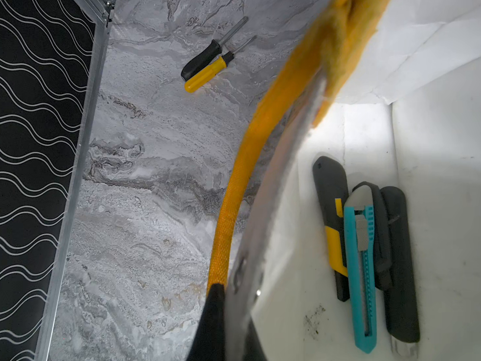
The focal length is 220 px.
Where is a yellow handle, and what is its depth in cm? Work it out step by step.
Position in the image: (207, 73)
Endpoints: (186, 90), (224, 61)
Span in the image = √((224 - 186)² + (90 - 61)²) = 48 px
Physical span ≈ 7.4 cm
Distance from the camera = focal length · physical span / span in the image = 220 · 7.4 / 48 = 33.9 cm
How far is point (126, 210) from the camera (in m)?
0.34
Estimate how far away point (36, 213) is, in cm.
35.4
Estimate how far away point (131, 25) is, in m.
0.43
